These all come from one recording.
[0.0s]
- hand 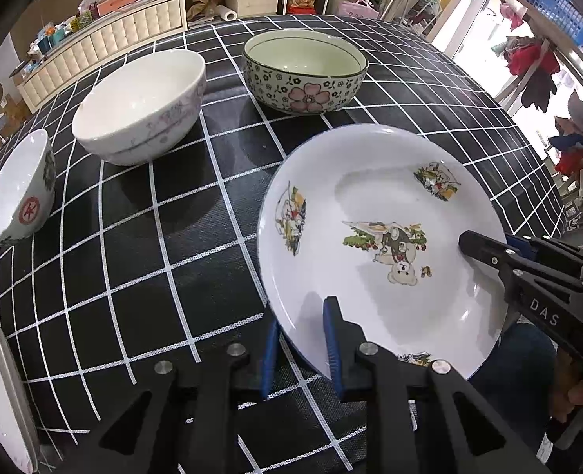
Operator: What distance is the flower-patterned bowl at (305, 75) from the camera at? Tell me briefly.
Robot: Approximately 13.1 centimetres.
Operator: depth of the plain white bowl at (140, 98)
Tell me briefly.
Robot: About 15.3 centimetres.
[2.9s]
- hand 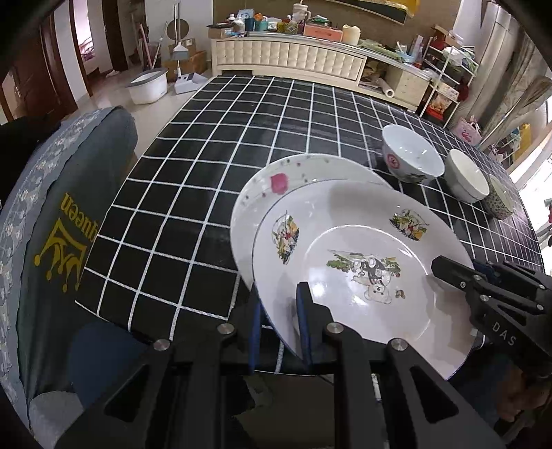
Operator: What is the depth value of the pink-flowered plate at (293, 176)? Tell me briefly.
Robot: Approximately 21.9 centimetres.
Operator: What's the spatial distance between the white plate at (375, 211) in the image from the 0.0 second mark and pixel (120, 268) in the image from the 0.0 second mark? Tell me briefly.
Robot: ~17.5 centimetres
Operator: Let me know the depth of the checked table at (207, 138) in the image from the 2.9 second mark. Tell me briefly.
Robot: Its depth is about 28.5 centimetres.
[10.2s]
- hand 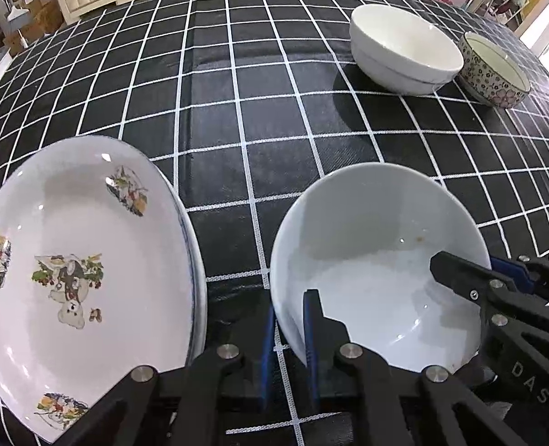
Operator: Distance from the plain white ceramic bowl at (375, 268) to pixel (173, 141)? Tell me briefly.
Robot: About 16.4 centimetres apart.
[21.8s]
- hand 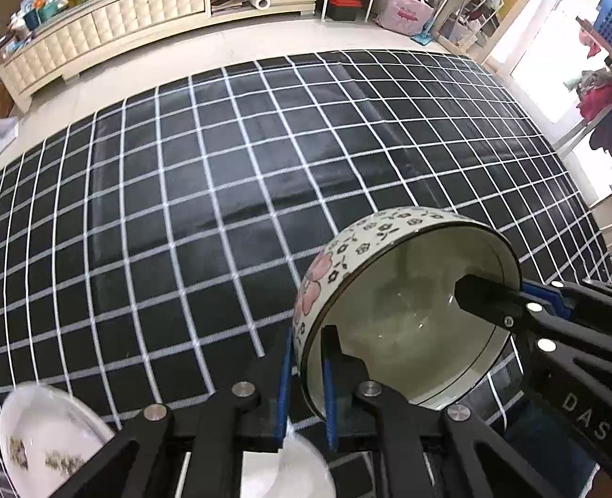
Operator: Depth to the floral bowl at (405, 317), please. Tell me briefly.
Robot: It's 13.5 centimetres away.
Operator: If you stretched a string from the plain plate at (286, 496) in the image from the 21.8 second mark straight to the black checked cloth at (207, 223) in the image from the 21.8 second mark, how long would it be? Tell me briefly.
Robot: ~25.3 centimetres
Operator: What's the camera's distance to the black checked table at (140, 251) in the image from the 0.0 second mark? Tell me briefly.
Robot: About 13.5 centimetres from the camera.
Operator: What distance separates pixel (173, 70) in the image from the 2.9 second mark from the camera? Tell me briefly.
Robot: That's 108.6 centimetres.
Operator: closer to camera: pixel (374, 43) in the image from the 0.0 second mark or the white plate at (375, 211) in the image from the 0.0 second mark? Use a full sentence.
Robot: The white plate at (375, 211) in the image from the 0.0 second mark is the nearer one.
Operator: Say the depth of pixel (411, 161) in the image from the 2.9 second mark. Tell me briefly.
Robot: Maybe 29.1 centimetres.
